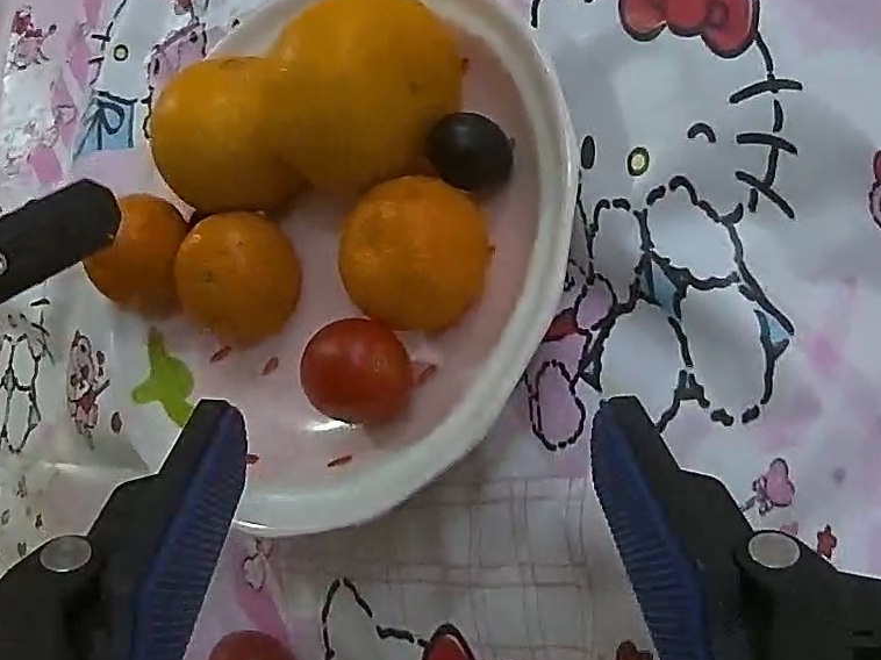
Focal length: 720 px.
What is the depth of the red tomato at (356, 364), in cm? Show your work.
True span: about 3.1 cm
Opposite edges: (356, 317), (356, 423)
Span in pixels = 423 - 317 = 106 px
Depth = focal length * true span / span in pixels = 720 * 3.1 / 106 = 21.1 cm
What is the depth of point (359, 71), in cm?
20.0
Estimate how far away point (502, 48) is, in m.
0.208
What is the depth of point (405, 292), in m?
0.196
